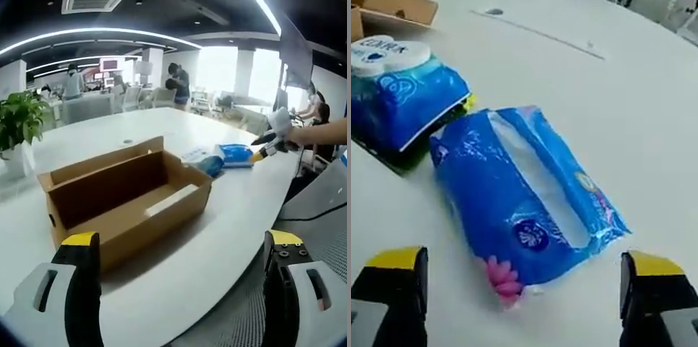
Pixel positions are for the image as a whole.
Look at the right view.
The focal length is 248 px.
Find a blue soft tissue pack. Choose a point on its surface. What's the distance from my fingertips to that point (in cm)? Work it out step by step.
Where the fingertips would meet: at (544, 238), depth ≈ 12.8 cm
Blue soft tissue pack: at (531, 197), depth ≈ 13.1 cm
Forward = object depth − fingertip depth = 13.1 − 12.8 = 0.3 cm
Right of the fingertips ≈ -0.8 cm
Down from the fingertips ≈ -2.3 cm
Distance = √(forward² + right² + down²) = √(0.3² + (-0.8)² + (-2.3)²) = 2.5 cm
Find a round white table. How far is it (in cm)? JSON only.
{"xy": [630, 105], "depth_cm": 32.5}
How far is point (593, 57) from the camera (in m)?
0.407
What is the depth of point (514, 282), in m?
0.111
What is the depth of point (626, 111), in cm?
31.3
